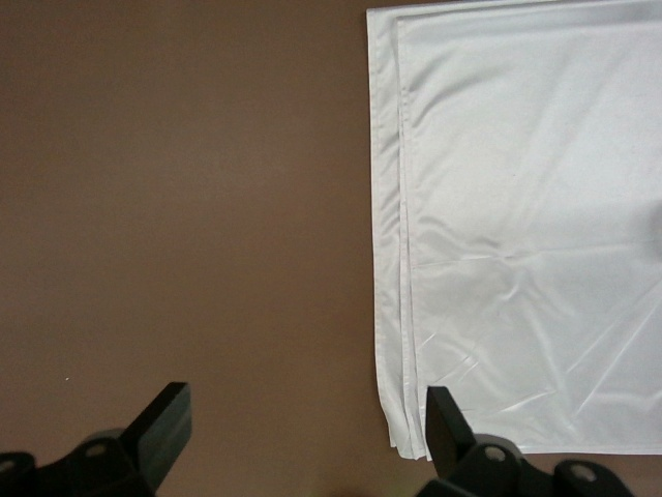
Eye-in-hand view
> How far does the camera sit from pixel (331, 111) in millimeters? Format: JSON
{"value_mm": 589}
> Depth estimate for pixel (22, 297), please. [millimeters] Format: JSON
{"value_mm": 648}
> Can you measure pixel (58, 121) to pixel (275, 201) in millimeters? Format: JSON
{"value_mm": 350}
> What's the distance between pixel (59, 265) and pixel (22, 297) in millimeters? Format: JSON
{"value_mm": 87}
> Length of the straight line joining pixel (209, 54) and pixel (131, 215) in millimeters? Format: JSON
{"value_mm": 271}
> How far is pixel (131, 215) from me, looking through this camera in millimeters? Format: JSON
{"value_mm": 622}
